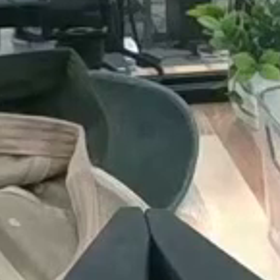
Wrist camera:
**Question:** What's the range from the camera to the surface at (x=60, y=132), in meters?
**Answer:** approx. 0.493 m

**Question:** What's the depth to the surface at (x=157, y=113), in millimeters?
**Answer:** approx. 555 mm

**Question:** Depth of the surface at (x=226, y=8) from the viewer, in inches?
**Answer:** approx. 26.9 in

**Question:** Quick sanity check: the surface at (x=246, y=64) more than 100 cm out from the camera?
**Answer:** no

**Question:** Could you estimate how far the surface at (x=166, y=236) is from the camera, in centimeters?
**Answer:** approx. 9.3 cm

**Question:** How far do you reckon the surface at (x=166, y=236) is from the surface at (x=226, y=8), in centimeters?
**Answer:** approx. 61.7 cm

